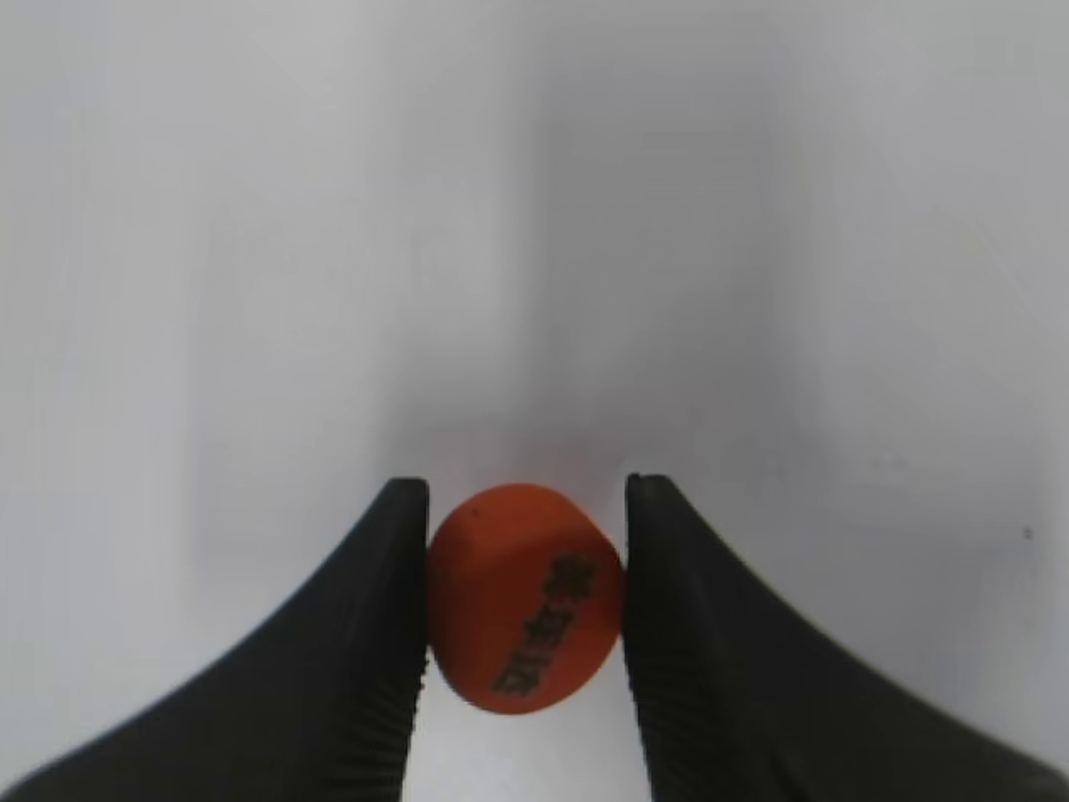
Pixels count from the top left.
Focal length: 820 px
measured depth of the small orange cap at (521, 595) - 10.2cm
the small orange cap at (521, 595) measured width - 2.5cm
